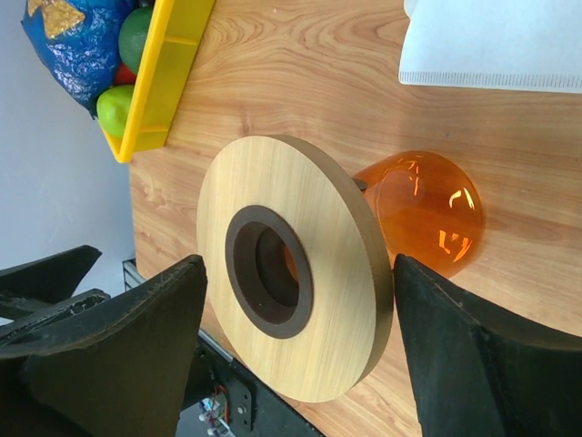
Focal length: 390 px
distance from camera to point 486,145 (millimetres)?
228
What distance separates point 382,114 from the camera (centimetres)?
27.6
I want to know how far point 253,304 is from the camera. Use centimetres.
18.8
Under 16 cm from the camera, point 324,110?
Nope.
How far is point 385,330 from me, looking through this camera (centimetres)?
13.9
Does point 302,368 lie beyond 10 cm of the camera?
Yep.
